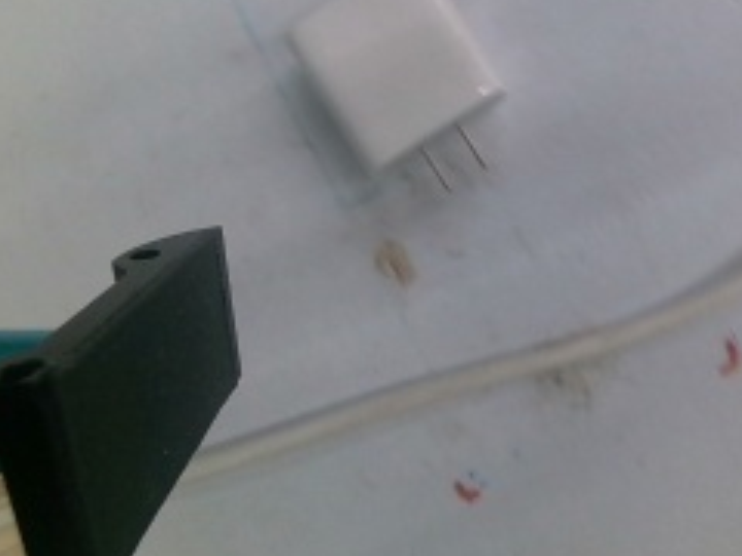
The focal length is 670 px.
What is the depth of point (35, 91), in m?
0.22
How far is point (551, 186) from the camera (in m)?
0.22
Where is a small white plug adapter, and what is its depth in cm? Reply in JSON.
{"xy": [394, 63], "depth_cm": 19.1}
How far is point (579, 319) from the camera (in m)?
0.22
